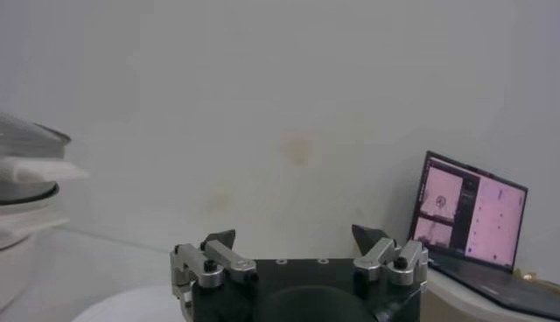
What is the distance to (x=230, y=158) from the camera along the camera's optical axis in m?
0.691

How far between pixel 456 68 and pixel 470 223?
0.435 m

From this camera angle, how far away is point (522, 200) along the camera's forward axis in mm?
823

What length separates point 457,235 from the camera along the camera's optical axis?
75.3cm

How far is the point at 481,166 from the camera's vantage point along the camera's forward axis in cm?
85.9

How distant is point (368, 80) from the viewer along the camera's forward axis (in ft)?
2.490

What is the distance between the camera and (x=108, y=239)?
635mm

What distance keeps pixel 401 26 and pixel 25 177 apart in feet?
2.781

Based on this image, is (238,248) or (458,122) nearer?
(238,248)

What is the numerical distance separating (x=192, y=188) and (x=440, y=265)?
0.573 metres

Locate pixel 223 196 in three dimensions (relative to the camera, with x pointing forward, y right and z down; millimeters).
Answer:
(693, -141, 72)

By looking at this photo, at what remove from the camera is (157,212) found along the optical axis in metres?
0.661

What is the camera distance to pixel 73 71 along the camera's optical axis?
24.01 inches

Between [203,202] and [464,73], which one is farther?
[464,73]

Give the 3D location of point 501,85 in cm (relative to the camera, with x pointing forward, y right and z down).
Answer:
(85.4, 65.7, -24.3)

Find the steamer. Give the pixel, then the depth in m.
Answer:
[26, 188], 0.313 m

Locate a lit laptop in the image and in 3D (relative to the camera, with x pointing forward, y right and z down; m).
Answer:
(469, 210), at (0.771, 0.505, 0.119)

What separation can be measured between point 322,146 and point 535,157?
2.349 feet
